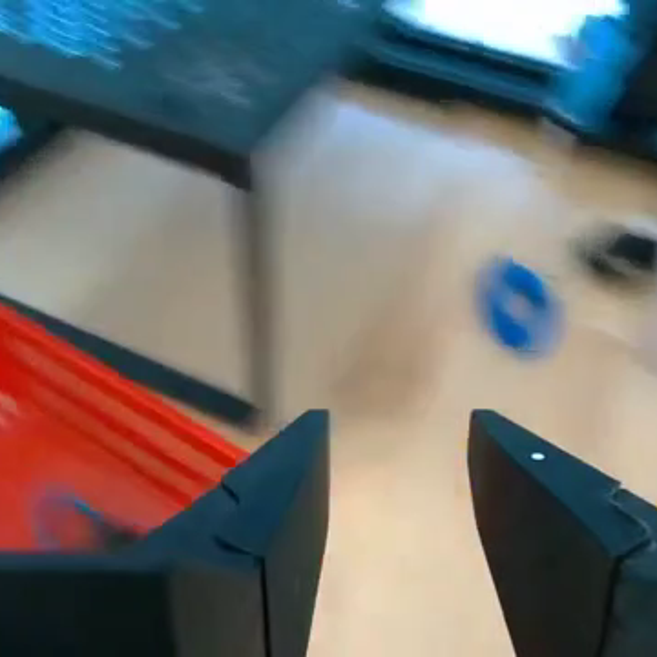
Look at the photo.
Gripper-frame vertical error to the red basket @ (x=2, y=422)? 7.3 cm down
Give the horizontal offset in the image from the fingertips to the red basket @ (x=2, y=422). 16.5 cm left
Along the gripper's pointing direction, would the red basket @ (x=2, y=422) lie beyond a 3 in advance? yes
